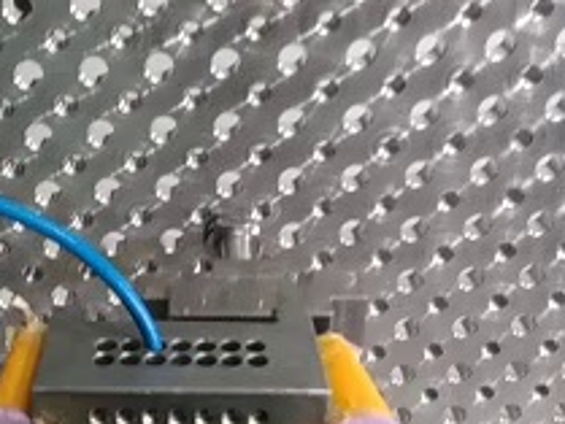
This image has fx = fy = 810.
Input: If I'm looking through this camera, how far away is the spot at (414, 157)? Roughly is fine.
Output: 27 cm from the camera.
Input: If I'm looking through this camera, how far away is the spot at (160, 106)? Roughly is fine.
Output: 25 cm from the camera.
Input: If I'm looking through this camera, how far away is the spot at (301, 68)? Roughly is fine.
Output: 25 cm from the camera.
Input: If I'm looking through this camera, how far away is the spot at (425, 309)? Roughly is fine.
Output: 29 cm from the camera.
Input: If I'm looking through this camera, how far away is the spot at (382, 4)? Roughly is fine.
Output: 24 cm from the camera.
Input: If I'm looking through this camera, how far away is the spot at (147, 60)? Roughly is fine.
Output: 24 cm from the camera.
